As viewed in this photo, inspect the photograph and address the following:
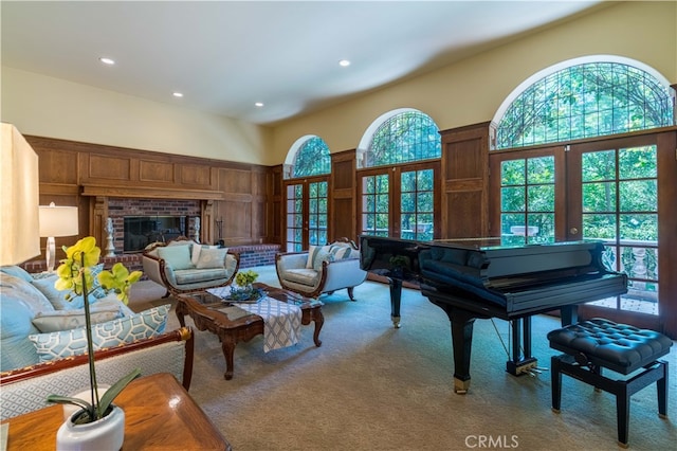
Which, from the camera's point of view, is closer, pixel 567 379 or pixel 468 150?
pixel 567 379

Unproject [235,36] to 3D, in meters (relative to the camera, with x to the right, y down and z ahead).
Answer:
(-1.34, -2.46, 4.23)

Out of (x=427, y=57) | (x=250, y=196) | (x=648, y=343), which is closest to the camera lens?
(x=648, y=343)

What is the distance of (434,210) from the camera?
5270 mm

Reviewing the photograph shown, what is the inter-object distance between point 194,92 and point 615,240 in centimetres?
697

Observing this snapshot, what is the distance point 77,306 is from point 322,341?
2.20m

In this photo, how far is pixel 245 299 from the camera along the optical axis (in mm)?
3158

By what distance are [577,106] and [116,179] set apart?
7.66m

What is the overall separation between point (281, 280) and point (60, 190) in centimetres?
443

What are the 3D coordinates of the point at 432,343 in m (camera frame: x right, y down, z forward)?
(0.91, 1.15, 3.17)

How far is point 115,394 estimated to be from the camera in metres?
0.89

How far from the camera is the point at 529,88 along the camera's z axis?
4.39 metres

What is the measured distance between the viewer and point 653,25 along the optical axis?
3359 millimetres

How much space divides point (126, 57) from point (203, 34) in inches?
61.5

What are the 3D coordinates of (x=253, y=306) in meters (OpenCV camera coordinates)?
(-0.78, 0.74, 2.98)

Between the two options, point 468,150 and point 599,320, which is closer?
point 599,320

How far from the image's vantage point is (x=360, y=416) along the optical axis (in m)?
2.06

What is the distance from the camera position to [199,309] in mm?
2904

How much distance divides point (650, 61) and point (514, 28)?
1439mm

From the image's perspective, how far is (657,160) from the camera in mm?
3354

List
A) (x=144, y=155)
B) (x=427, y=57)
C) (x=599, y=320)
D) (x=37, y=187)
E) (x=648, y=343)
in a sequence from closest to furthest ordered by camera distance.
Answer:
1. (x=37, y=187)
2. (x=648, y=343)
3. (x=599, y=320)
4. (x=427, y=57)
5. (x=144, y=155)

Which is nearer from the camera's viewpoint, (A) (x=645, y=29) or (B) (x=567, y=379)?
(B) (x=567, y=379)

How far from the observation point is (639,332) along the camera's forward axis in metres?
2.07
